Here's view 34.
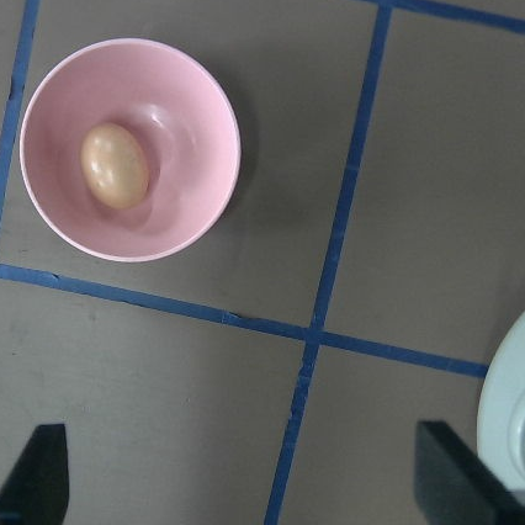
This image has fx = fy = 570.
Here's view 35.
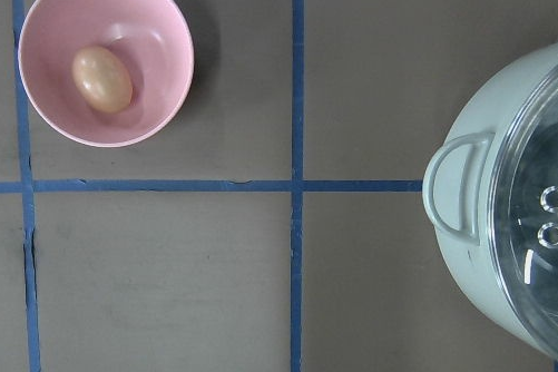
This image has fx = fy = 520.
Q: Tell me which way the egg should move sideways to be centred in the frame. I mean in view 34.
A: right
